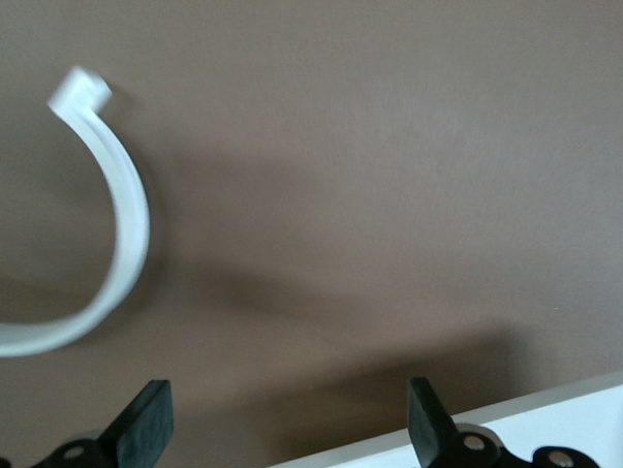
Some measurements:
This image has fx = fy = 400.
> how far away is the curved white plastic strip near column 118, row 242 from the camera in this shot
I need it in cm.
about 22.3 centimetres
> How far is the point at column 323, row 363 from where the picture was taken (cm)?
about 26.8 centimetres
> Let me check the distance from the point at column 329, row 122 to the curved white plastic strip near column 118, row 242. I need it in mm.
about 137 millimetres
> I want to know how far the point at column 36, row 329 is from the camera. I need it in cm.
about 24.5 centimetres
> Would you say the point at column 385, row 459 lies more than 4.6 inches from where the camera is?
yes
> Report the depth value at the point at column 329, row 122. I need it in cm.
about 23.4 centimetres
